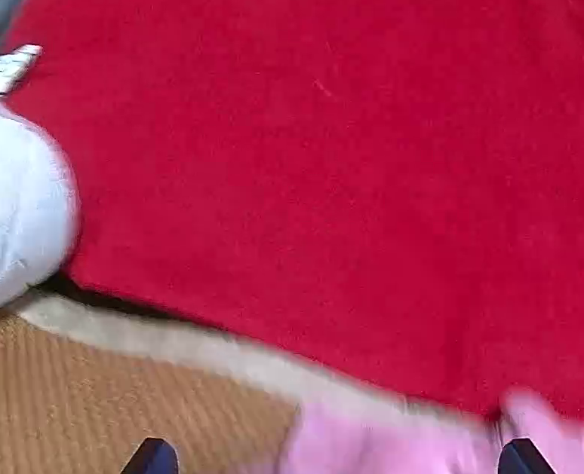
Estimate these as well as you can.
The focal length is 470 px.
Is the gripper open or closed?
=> The gripper looks open, with its two dark tips apart at the bottom of the photo.
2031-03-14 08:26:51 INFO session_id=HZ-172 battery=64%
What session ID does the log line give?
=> The log line gives the session ID as HZ-172.
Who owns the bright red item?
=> I can't tell who owns it from the photo.
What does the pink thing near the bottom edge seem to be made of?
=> It seems to be made of soft fabric.
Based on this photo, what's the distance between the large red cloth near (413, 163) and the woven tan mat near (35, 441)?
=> Just about 14.4 inches.
